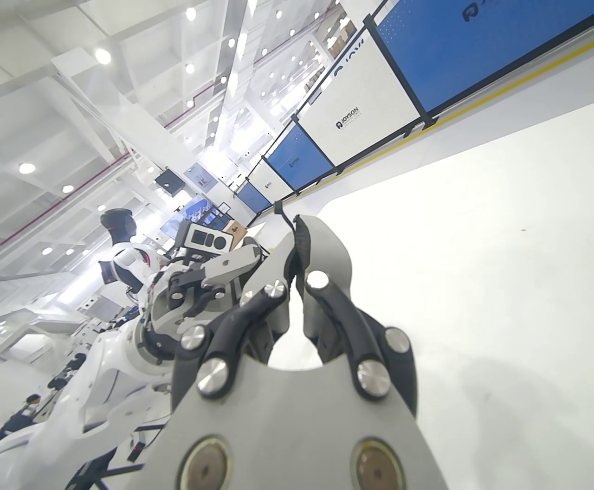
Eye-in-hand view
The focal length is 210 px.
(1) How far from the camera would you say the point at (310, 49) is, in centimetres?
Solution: about 560.6 cm
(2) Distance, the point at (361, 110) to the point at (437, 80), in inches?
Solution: about 33.9 in
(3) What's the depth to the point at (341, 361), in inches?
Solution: about 2.5 in
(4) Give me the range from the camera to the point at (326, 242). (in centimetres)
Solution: about 10.8 cm
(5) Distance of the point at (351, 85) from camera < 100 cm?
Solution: no
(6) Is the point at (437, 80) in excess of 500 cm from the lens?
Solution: no
